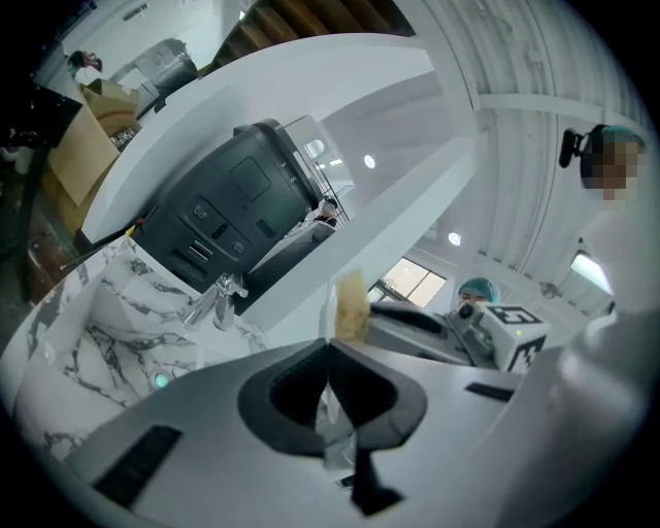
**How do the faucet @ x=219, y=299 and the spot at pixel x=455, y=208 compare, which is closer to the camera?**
faucet @ x=219, y=299

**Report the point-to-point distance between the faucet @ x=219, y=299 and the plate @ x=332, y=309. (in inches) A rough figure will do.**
8

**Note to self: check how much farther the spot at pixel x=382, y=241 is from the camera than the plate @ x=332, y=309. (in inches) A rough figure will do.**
18

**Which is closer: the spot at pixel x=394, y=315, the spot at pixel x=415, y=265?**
spot at pixel x=394, y=315

